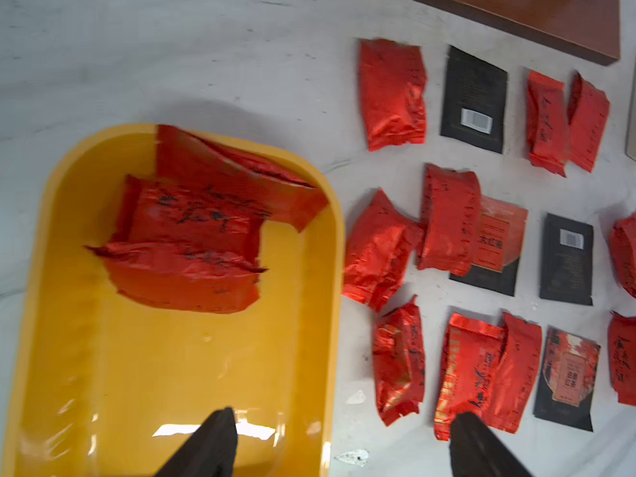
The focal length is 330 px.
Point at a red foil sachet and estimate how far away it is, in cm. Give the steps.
Pixel: (398, 354)
Edges: (373, 363), (424, 359)
Span in pixels = sqrt((424 - 373)**2 + (363 - 359)**2) = 51 px
Actual span ~ 4.3 cm
Distance = focal length * actual span / span in pixels = 330 * 4.3 / 51 = 27.8 cm
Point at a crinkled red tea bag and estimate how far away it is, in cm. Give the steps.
Pixel: (392, 73)
Edges: (359, 95), (423, 92)
Span in pixels = sqrt((423 - 359)**2 + (95 - 92)**2) = 64 px
Actual span ~ 5.5 cm
Distance = focal length * actual span / span in pixels = 330 * 5.5 / 64 = 28.4 cm
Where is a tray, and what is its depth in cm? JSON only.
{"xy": [124, 373], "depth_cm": 22.7}
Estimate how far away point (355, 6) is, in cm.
30.3
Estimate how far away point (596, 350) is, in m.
0.375
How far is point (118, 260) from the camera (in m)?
0.185
